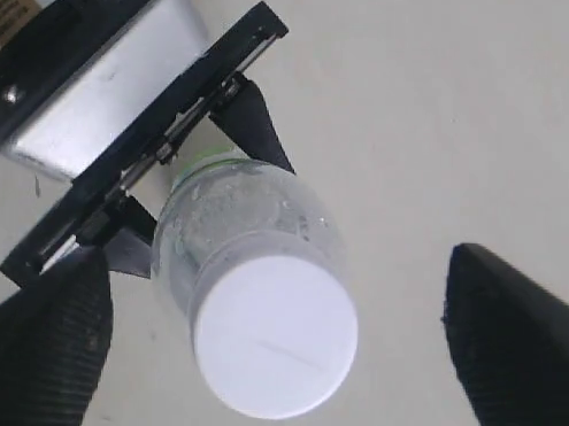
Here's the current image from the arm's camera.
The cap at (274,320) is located 1.8 cm from the end effector's fingertips.
